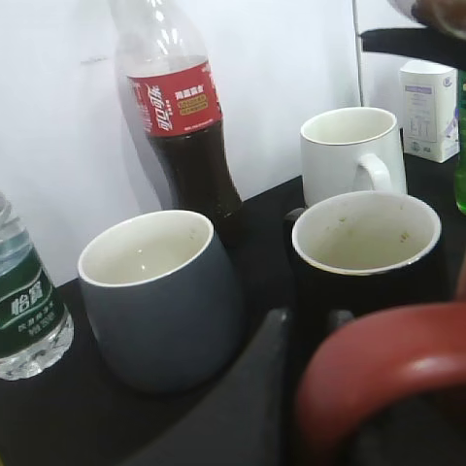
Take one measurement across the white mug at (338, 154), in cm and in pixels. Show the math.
True size ≈ 8.0 cm
Edges: (302, 160), (401, 146)
Size in the image = √((401 - 302)² + (160 - 146)²) = 100 px
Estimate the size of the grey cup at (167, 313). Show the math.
True size ≈ 10.9 cm
Edges: (131, 219), (196, 386)
Size in the image = √((196 - 131)² + (386 - 219)²) = 179 px
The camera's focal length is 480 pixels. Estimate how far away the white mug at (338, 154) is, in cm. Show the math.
Depth = focal length · true size / size in the image = 480 · 8.0 / 100 = 38.4 cm
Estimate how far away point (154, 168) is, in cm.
41.6
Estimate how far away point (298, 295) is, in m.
0.263
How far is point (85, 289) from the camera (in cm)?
25.8
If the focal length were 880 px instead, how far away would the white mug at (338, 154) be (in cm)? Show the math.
Depth = focal length · true size / size in the image = 880 · 8.0 / 100 = 70.4 cm
